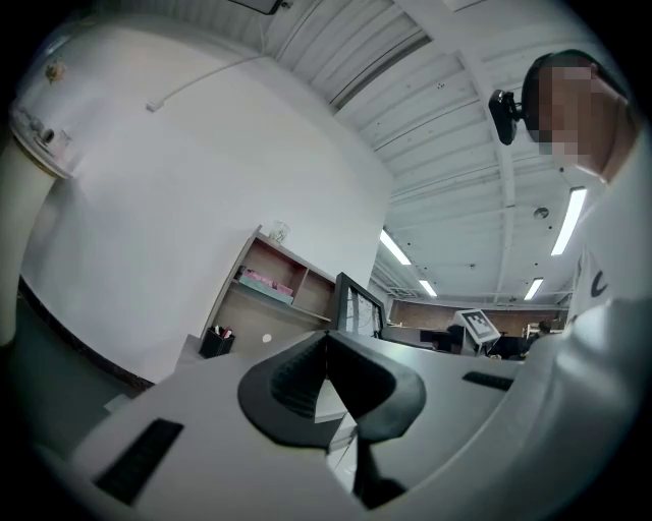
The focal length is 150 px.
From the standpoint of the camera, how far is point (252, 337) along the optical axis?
70.6cm

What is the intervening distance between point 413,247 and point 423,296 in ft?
11.40

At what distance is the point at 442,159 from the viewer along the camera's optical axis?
1.28m

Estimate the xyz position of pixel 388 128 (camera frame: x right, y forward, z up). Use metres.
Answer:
(0.673, 1.244, 1.368)

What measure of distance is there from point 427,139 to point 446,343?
192.7 cm

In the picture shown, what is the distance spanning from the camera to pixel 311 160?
0.98m

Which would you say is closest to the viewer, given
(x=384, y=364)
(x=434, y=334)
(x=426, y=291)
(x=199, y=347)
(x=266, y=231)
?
(x=384, y=364)

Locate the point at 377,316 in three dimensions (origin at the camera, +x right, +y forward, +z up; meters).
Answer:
(0.086, 0.233, -0.093)

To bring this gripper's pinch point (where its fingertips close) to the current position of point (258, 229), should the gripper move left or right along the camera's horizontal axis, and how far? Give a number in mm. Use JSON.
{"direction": "left", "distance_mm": 296}

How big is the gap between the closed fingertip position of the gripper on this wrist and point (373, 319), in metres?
0.14

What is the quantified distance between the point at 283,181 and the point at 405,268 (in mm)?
3927

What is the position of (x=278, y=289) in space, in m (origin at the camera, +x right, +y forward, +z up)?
(-0.197, 0.646, -0.130)

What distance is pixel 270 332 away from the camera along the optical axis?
766mm

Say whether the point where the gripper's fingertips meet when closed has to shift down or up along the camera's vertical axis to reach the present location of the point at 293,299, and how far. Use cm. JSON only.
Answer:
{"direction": "down", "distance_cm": 14.1}

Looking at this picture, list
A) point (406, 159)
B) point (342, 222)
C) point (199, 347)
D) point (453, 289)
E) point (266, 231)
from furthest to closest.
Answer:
point (453, 289), point (406, 159), point (342, 222), point (266, 231), point (199, 347)

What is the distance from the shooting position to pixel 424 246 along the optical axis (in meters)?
2.85

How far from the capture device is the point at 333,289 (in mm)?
1032

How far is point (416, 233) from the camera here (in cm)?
260.8

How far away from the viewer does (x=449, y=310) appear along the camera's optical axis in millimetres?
4552

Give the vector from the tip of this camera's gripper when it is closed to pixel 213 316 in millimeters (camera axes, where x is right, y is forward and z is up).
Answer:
(-439, 395, -171)

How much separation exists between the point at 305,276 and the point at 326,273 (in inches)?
10.45

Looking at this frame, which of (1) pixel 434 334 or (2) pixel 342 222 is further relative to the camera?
(2) pixel 342 222

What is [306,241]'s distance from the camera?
3.041 feet

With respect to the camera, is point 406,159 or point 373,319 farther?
point 406,159

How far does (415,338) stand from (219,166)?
992mm

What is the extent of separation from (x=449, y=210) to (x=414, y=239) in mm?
1017

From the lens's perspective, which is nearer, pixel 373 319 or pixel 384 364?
pixel 384 364
